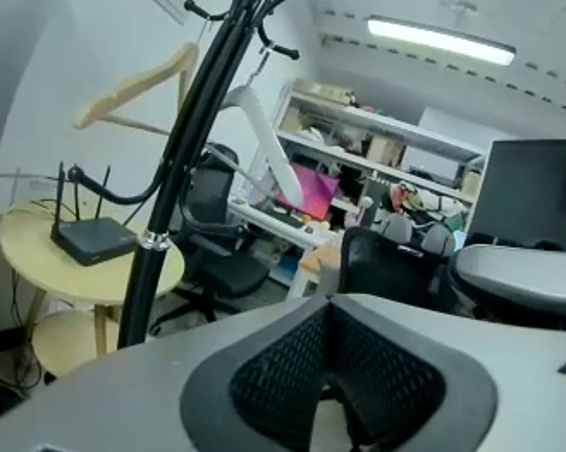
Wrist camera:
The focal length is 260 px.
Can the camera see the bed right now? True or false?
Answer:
false
Camera distance of point column 246, row 146? Measure in feet. Digits only.
Answer:
7.5
How far do you reckon point column 451, row 43 is from point column 167, row 124? Measure in feet. Digits only.
Answer:
6.6
If I drew a straight line from the coat rack at column 191, row 114 to point column 267, row 208, how long would it be? Measure in feet. Digits only. Answer "n/a" if you can't see it.
Answer:
6.0
